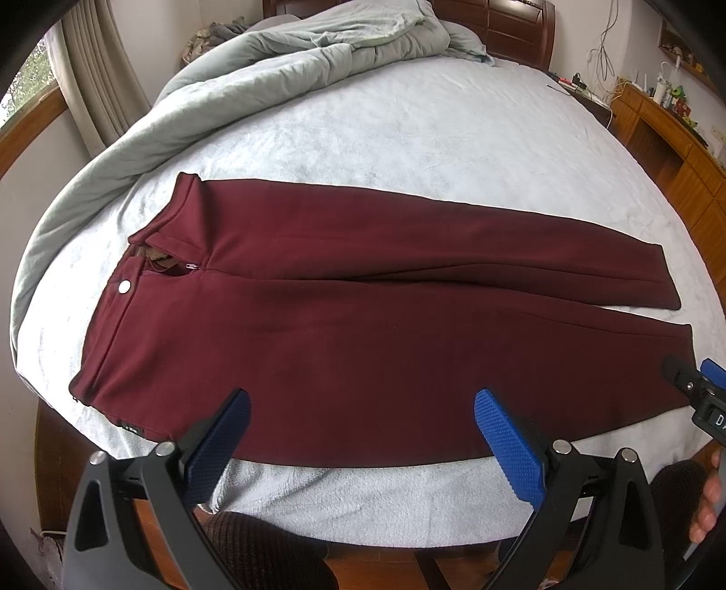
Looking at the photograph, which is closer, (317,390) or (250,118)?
(317,390)

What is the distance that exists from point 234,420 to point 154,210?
465mm

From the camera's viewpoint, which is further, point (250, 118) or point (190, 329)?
point (250, 118)

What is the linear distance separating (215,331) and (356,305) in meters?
0.142

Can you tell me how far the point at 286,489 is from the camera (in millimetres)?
200

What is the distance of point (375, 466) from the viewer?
0.207 m

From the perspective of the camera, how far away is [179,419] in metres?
0.211

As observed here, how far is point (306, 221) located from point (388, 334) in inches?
7.22

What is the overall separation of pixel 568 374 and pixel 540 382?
0.133ft

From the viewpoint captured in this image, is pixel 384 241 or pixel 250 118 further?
pixel 250 118

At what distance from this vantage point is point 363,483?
0.676ft

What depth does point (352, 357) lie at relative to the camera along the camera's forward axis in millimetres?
244

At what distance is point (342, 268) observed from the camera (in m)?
0.280

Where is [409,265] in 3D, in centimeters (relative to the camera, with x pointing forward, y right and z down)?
(28.0, 4.8, -4.5)

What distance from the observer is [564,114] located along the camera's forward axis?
588 millimetres

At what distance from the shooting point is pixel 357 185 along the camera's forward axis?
38.5 centimetres

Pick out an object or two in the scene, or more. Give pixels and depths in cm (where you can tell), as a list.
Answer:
- silver button (124,286): 27.5 cm
- grey-green duvet (272,59)

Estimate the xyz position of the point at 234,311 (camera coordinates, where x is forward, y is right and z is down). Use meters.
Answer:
(0.258, -0.126, 0.001)
